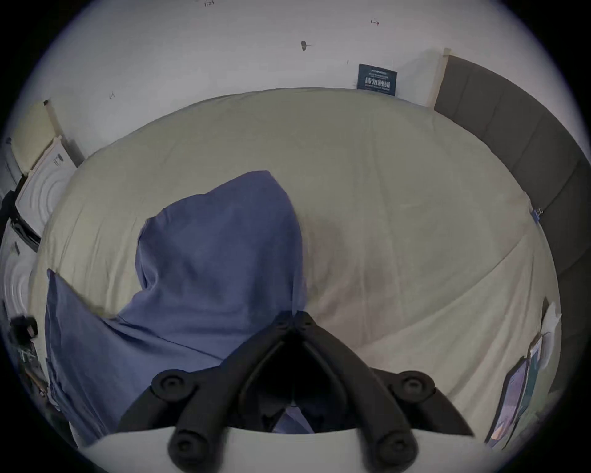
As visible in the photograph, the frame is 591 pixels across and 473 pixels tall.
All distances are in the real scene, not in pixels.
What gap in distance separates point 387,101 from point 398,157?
16.72 inches

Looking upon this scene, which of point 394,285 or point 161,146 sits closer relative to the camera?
point 394,285

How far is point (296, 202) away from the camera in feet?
0.584

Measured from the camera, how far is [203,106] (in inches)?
17.99

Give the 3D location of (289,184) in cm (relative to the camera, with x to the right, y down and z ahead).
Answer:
(-0.7, -5.9, 19.2)

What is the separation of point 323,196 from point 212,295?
0.146 m

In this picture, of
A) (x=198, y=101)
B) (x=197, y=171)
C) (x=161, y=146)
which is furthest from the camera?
(x=198, y=101)

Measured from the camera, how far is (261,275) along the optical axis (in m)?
0.145

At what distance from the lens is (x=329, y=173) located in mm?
201

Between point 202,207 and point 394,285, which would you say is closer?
point 394,285

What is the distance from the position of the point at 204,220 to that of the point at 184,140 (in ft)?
0.863

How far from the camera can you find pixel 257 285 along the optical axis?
0.461 feet

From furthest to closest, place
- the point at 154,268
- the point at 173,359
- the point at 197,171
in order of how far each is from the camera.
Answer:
the point at 197,171
the point at 154,268
the point at 173,359

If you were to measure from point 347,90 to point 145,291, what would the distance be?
2.589 ft

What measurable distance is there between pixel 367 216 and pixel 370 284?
2.76 inches

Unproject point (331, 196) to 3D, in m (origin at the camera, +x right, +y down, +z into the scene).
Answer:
(0.038, -0.044, 0.182)

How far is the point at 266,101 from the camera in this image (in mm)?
396

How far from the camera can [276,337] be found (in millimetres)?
77

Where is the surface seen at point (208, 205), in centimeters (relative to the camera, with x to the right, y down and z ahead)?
(-9.9, -3.6, 18.2)

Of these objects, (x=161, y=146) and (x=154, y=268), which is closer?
(x=154, y=268)

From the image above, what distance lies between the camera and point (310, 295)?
13.2 centimetres

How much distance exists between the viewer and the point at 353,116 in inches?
12.25

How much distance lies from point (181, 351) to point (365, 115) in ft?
1.673
